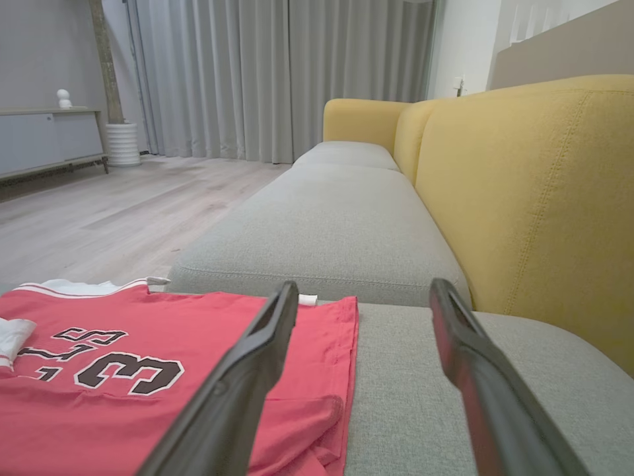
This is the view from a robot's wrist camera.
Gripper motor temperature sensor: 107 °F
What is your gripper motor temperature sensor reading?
107 °F
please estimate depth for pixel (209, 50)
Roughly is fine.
3.4 metres
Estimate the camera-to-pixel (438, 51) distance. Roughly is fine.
2.8 metres
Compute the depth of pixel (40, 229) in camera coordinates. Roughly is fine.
1.7 metres
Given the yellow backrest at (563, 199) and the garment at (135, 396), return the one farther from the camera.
the yellow backrest
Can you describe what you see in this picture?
A folded sports jersey lies on a long sofa in a room with curtains, a wooden floor and a low cabinet, with two gripper fingers in the foreground.
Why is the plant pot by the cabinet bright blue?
The pot by the cabinet is white, not bright blue.
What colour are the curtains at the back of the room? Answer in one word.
Grey
